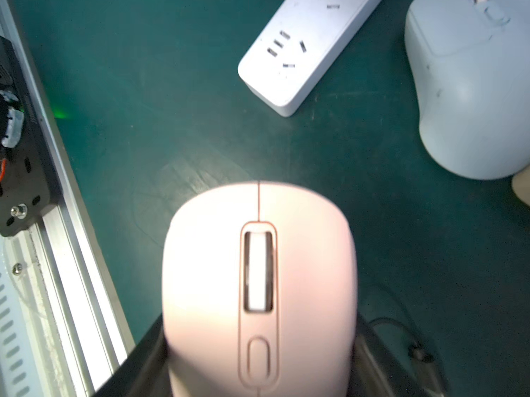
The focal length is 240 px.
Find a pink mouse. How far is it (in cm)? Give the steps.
Pixel: (208, 271)
Edge pixels: (162, 291), (357, 291)
Size in the image = 357 - 162 = 195 px
Real size: about 5.7 cm
Depth = focal length * real size / size in the image = 240 * 5.7 / 195 = 7.0 cm
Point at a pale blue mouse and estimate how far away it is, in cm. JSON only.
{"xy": [486, 88], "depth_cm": 11.9}
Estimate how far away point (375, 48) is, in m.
0.163
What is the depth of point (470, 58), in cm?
12.1
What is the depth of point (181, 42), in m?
0.206
